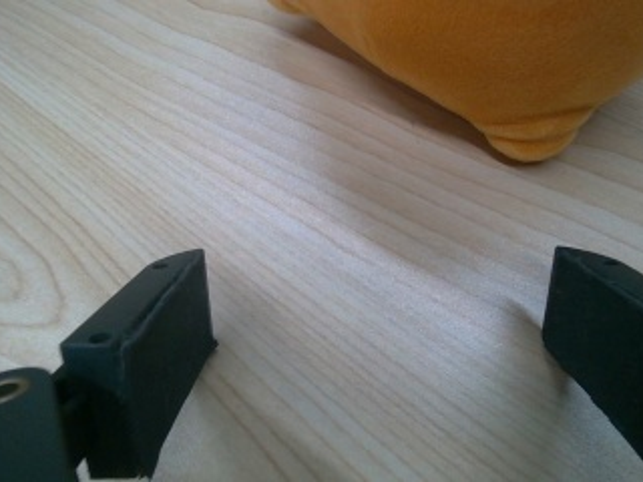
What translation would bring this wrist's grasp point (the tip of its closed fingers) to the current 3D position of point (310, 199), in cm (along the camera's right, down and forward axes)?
(-1.6, -1.8, 0.9)

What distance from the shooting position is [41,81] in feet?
0.486

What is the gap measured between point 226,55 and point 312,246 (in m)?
0.082

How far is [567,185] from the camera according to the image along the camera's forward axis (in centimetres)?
12.0

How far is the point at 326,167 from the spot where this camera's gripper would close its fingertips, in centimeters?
3.3

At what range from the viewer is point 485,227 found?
0.376 feet

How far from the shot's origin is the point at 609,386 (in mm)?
69

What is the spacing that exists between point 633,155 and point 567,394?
77 millimetres

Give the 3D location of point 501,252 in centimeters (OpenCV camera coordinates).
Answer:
(4.7, 0.3, 11.1)

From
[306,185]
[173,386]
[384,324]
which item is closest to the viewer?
[173,386]

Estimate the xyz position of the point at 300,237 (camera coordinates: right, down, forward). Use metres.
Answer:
(-0.005, -0.001, 0.115)

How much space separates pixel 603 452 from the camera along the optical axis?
0.087 m

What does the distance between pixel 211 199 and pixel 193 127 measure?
29 mm

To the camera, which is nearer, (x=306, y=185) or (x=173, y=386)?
(x=173, y=386)

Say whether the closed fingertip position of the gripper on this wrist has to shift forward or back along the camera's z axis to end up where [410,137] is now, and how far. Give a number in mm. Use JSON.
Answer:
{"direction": "forward", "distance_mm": 19}

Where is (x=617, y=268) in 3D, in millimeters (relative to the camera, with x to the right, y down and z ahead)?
(51, 5, 73)

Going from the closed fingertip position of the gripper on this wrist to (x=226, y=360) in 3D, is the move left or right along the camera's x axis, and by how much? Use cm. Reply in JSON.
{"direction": "left", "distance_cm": 3.5}

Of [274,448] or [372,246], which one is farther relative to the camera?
[372,246]

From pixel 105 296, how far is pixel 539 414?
104 mm

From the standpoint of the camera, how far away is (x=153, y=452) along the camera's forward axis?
65mm

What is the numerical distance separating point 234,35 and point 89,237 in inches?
3.49

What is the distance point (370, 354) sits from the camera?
0.327ft

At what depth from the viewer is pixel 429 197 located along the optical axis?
0.120 m

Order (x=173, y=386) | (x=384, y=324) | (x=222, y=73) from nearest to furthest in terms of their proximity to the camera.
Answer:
1. (x=173, y=386)
2. (x=384, y=324)
3. (x=222, y=73)

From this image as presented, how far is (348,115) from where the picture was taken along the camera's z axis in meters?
0.136

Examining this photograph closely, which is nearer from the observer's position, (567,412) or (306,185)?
(567,412)

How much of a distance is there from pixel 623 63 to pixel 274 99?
0.095 meters
